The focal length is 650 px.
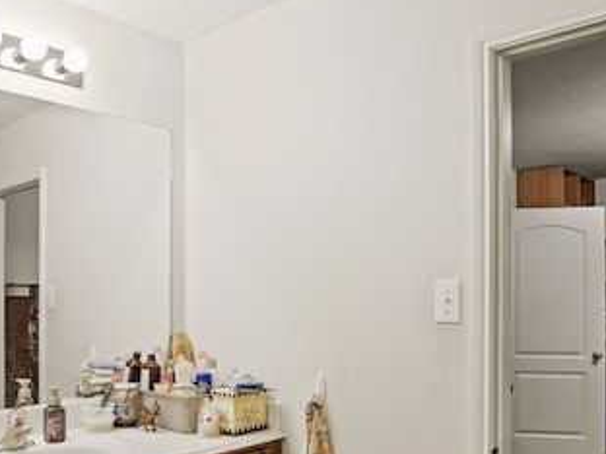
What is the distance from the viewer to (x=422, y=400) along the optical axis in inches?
76.2

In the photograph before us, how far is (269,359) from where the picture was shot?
2343mm

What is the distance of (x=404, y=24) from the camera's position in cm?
209

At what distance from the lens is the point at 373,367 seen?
2.06 meters

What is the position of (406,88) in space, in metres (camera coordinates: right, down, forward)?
(0.31, -0.42, 2.06)

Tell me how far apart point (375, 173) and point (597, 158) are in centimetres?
383

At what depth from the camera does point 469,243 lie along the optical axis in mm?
1882

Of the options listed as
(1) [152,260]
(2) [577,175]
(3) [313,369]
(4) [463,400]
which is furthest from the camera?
(2) [577,175]

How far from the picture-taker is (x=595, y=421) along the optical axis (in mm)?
4783

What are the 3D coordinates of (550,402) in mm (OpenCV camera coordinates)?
(1848, 1325, 4847)

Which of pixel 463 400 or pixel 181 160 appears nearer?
pixel 463 400

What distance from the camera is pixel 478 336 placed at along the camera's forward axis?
72.4 inches

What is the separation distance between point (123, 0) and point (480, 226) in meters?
1.48

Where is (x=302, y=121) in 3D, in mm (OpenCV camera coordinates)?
(-8, -362, 2325)

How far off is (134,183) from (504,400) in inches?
63.0

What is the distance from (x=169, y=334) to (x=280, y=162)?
83cm

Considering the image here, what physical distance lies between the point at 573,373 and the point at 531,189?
4.83ft

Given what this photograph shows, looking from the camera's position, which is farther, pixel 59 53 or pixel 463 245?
pixel 59 53

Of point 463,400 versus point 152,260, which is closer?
point 463,400

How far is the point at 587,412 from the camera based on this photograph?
15.7 feet

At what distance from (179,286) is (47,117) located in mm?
820

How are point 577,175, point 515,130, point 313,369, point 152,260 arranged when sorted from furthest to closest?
1. point 577,175
2. point 515,130
3. point 152,260
4. point 313,369

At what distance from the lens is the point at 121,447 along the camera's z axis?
2.01 meters
